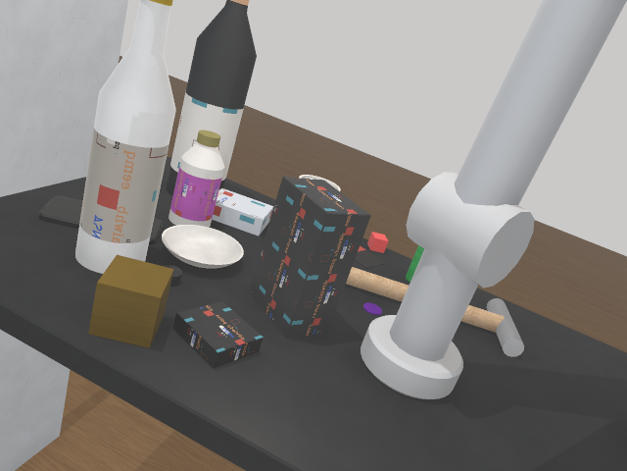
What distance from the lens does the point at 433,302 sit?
21.40 inches

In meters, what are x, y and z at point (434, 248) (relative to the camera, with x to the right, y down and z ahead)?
(0.119, 0.013, 0.536)

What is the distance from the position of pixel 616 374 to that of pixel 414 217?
0.433m

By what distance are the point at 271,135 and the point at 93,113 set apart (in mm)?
3815

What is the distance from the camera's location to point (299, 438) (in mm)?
463

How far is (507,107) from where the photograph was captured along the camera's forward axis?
486 millimetres

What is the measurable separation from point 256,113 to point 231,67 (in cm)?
475.7

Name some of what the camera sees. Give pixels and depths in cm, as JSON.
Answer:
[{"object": "bottle", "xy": [198, 182], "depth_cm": 72.9}, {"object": "bowl", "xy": [202, 245], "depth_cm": 71.7}]

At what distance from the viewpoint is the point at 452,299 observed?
539 millimetres

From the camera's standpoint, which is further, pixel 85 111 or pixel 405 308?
pixel 85 111

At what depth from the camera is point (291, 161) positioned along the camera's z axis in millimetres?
4237

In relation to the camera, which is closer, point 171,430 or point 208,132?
point 208,132

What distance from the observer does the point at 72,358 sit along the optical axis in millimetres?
489

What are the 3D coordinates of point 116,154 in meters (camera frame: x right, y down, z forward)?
(-0.196, -0.080, 0.544)

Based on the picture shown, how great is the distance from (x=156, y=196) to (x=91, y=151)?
7.9 centimetres

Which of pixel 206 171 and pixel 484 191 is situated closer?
pixel 484 191

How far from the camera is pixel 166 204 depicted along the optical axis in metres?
0.809

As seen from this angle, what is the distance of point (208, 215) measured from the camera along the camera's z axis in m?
0.762
